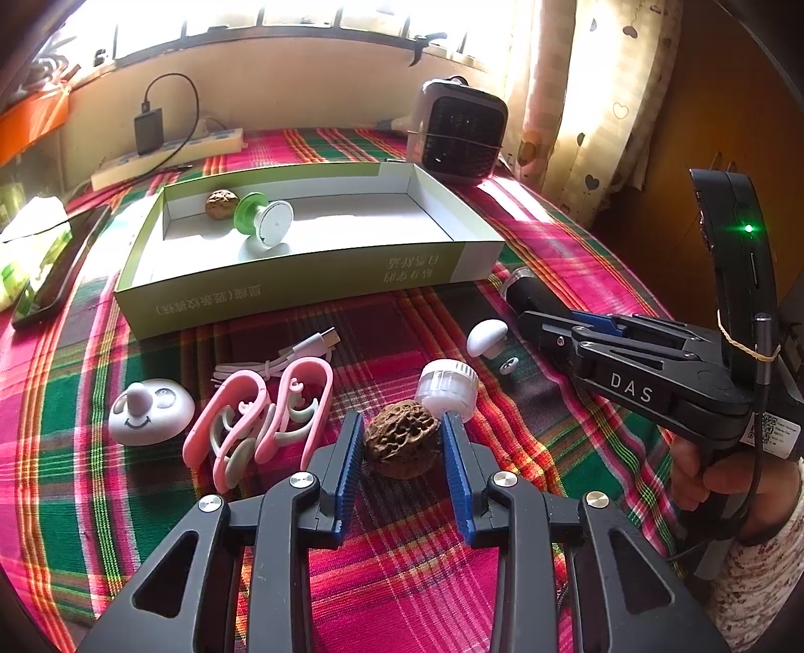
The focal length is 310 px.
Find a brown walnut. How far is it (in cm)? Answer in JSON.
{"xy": [401, 445], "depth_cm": 10.7}
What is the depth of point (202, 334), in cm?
14.3
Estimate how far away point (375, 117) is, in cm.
50.2
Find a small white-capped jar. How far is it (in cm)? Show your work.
Pixel: (447, 387)
Edge pixels: (418, 385), (477, 392)
Size in pixels = √((477 - 418)² + (392 - 385)²) = 59 px
Actual size ≈ 2.6 cm
Distance from the camera = focal length · actual size / size in pixels = 310 · 2.6 / 59 = 13.7 cm
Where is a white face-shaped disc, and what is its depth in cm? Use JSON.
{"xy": [148, 410], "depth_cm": 9.2}
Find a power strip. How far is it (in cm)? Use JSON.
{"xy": [166, 156], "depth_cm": 28.1}
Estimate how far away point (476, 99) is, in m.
0.268
